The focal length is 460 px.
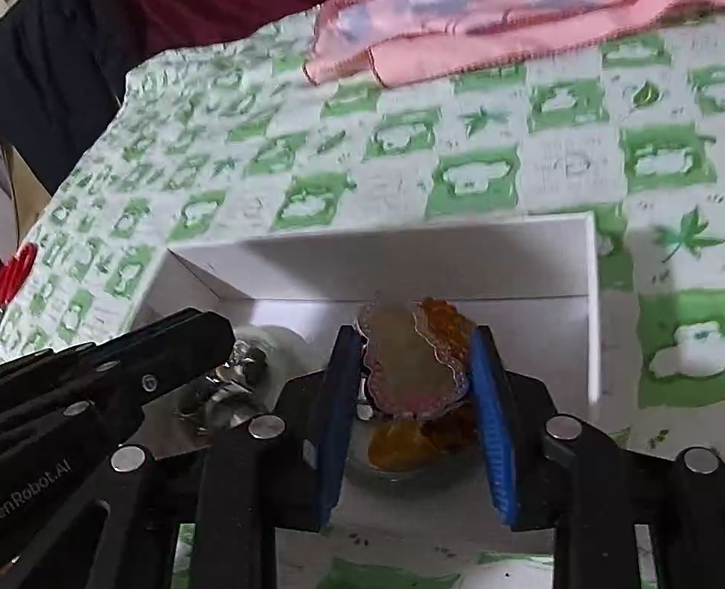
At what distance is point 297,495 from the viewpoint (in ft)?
0.235

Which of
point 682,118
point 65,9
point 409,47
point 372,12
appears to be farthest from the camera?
point 65,9

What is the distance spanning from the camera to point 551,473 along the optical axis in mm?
72

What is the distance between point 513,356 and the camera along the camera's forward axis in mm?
154

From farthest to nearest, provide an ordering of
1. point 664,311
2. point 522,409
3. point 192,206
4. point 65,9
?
point 65,9 → point 192,206 → point 664,311 → point 522,409

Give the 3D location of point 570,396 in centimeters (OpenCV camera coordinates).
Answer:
(6.7, 3.5, 13.8)

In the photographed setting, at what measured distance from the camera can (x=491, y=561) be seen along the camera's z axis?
120 mm

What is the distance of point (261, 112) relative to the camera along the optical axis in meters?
0.346

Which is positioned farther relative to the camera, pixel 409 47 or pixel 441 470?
pixel 409 47

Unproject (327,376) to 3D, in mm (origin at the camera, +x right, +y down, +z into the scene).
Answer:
(-8, 18, 100)

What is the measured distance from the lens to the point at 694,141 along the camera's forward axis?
6.37 inches

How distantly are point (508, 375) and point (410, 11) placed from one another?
33.2 cm

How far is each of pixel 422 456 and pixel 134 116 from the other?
58.0cm

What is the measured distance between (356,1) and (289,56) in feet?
0.279

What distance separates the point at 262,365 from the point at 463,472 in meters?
0.093

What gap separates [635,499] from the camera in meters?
0.062

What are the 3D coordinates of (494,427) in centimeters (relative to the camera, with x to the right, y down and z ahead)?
(2.5, 2.6, 8.4)

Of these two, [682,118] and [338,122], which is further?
[338,122]

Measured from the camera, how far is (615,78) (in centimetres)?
20.4

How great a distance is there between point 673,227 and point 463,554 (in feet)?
0.465

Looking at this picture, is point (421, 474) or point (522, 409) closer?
point (522, 409)

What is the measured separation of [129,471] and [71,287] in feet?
1.078

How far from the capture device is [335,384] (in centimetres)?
9.8
